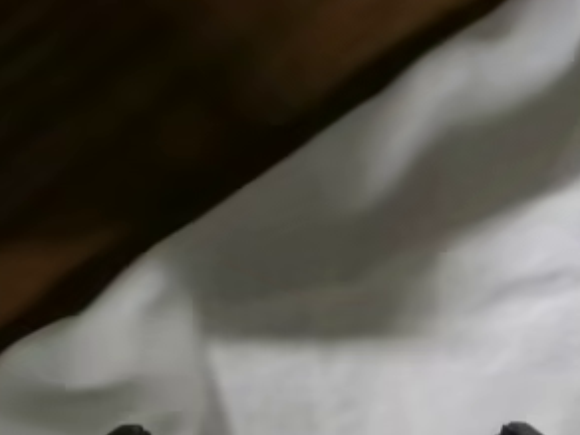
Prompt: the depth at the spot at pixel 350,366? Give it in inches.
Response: around 5.1 inches

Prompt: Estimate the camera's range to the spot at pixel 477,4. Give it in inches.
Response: around 5.0 inches

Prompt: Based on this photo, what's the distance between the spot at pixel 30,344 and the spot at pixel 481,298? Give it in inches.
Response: around 3.7 inches

